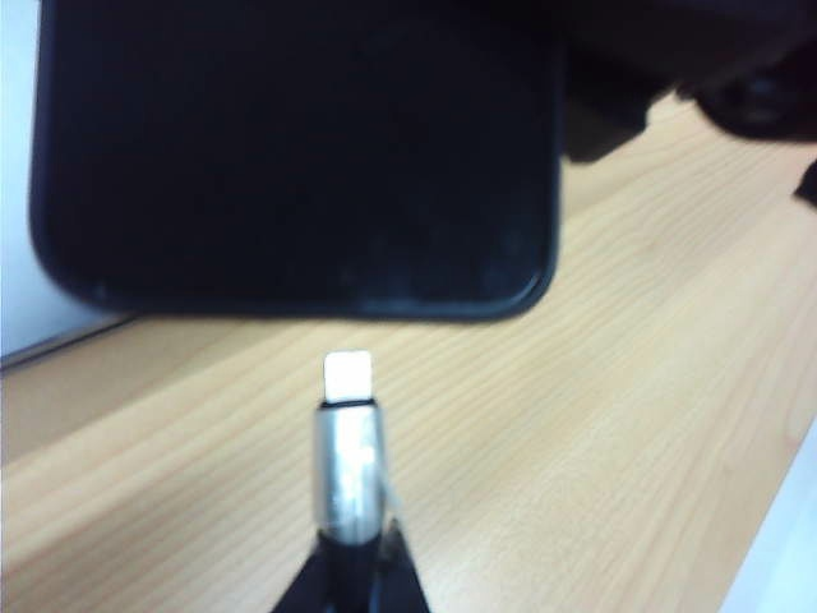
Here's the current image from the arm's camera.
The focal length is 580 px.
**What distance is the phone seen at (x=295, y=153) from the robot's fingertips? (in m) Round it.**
The gap from the gripper tips to the phone seen at (x=295, y=153) is around 0.06 meters.

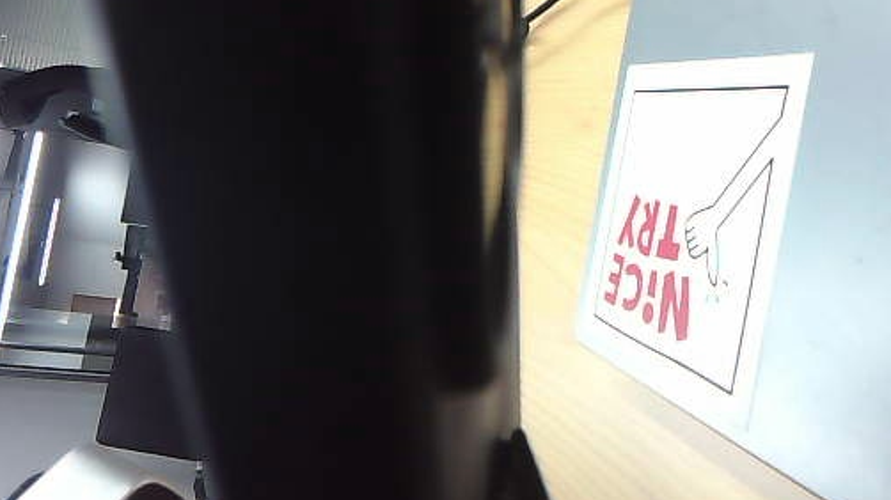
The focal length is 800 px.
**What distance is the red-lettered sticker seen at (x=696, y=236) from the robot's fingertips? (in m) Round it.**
The gap from the gripper tips to the red-lettered sticker seen at (x=696, y=236) is around 0.14 meters.

